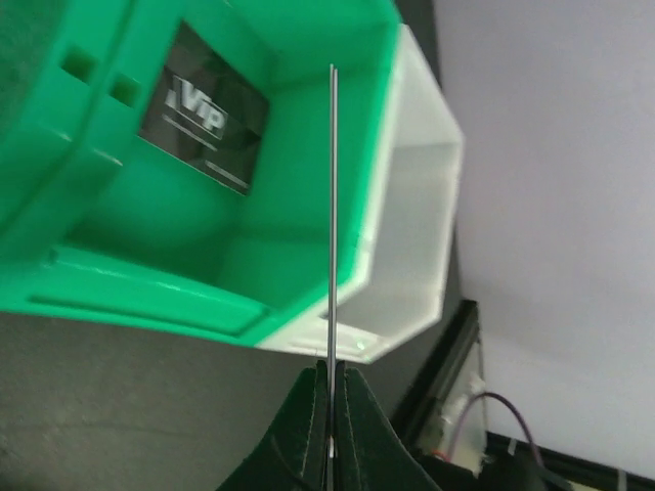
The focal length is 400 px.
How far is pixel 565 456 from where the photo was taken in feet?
2.236

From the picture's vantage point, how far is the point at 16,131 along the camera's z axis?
3.13 inches

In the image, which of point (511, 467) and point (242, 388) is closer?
point (242, 388)

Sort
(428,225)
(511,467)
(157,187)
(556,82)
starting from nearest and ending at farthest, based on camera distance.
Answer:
(157,187) < (428,225) < (511,467) < (556,82)

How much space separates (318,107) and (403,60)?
5.3cm

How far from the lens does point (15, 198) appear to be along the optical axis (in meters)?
0.090

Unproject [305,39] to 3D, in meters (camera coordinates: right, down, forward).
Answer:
(-0.012, -0.114, 0.217)

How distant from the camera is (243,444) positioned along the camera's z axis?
0.780ft

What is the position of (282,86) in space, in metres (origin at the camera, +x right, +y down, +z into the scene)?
(-0.026, -0.092, 0.226)

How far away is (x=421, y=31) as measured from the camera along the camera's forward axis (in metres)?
0.420

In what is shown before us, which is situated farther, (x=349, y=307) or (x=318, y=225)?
(x=349, y=307)

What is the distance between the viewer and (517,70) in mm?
482

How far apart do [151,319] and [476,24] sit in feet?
1.686

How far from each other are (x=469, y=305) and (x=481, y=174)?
0.207 m

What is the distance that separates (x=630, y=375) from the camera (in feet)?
1.856

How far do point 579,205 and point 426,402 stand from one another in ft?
1.041

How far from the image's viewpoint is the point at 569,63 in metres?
0.454
